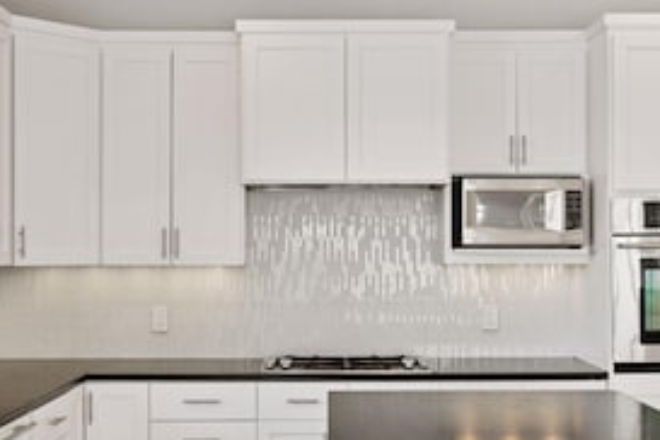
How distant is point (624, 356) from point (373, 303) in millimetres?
1191

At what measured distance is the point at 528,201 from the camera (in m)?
4.29

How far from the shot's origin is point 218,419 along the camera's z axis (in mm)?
3998

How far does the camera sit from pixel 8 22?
159 inches

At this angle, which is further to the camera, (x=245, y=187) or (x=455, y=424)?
(x=245, y=187)

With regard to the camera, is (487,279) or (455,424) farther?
(487,279)

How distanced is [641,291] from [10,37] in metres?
2.88

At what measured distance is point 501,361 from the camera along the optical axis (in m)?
4.42

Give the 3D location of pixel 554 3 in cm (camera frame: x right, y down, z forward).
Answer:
(109, -105, 469)

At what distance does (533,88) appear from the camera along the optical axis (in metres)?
4.39

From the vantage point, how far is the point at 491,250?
14.2 ft

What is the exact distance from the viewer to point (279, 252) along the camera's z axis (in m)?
4.60

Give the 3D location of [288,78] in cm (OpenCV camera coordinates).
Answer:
(-18, -63, 427)

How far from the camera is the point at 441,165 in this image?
4259mm

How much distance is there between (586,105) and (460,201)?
73cm

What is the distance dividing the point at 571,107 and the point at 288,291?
1567 millimetres

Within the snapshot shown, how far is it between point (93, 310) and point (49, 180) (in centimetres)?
74

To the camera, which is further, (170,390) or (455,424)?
(170,390)

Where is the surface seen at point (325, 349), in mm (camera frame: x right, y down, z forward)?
(-24, 623, 4590)

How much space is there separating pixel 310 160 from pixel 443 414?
6.06 ft

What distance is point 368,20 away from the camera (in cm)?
439
